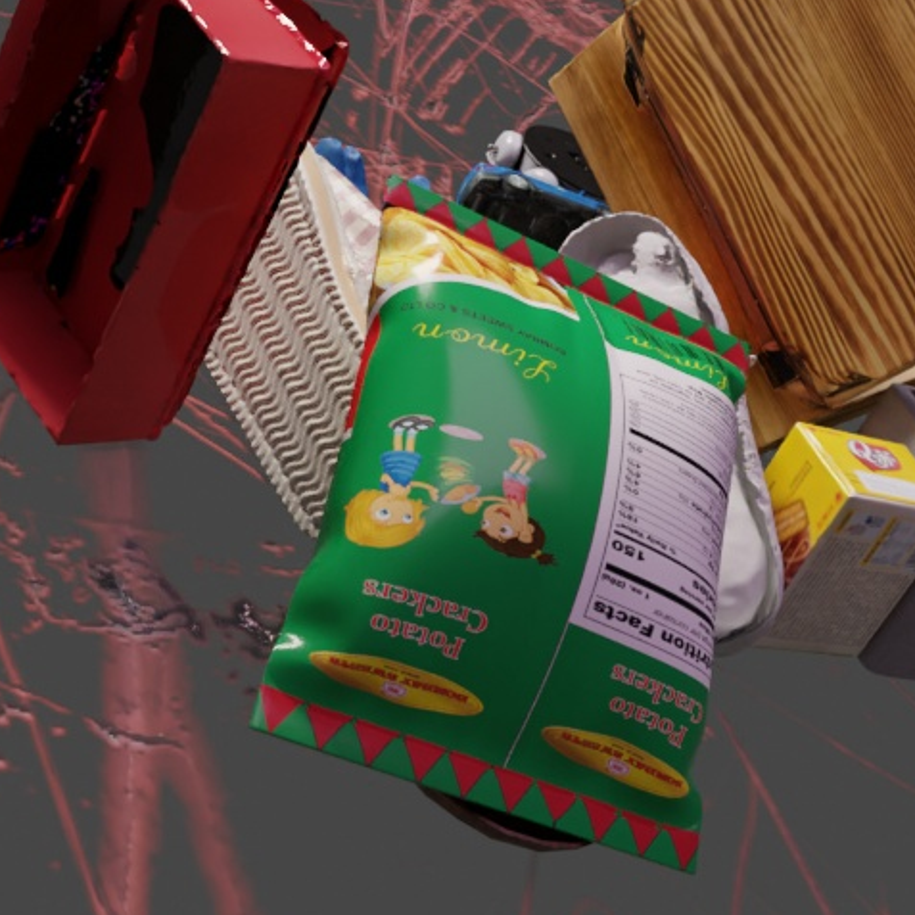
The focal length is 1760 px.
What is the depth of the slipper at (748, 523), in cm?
90.7
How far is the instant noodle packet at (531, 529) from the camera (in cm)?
73.4
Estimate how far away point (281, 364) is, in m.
0.834
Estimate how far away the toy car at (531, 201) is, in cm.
116.6
